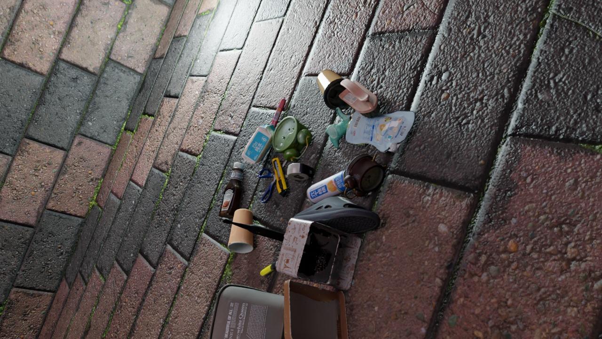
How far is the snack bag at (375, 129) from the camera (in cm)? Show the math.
Edges: (346, 129), (410, 129)
Real size across the line of sight ≈ 15.9 cm
Apparent size = 410 − 346 = 64 px
Focal length ≈ 430 px
Depth = focal length × real size ÷ apparent size = 430 × 15.9 ÷ 64 = 106.8 cm
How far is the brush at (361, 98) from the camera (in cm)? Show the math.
Edges: (340, 83), (378, 111)
Real size across the line of sight ≈ 12.1 cm
Apparent size = √((378 − 340)² + (111 − 83)²) = 47 px
Depth = focal length × real size ÷ apparent size = 430 × 12.1 ÷ 47 = 110.7 cm
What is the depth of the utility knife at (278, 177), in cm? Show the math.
Edges: (274, 157), (284, 196)
Real size across the line of sight ≈ 12.4 cm
Apparent size = √((284 − 274)² + (196 − 157)²) = 40 px
Depth = focal length × real size ÷ apparent size = 430 × 12.4 ÷ 40 = 133.3 cm
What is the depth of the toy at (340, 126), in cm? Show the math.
Edges: (349, 114), (334, 146)
Real size across the line of sight ≈ 9.6 cm
Apparent size = √((349 − 334)² + (146 − 114)²) = 35 px
Depth = focal length × real size ÷ apparent size = 430 × 9.6 ÷ 35 = 117.9 cm
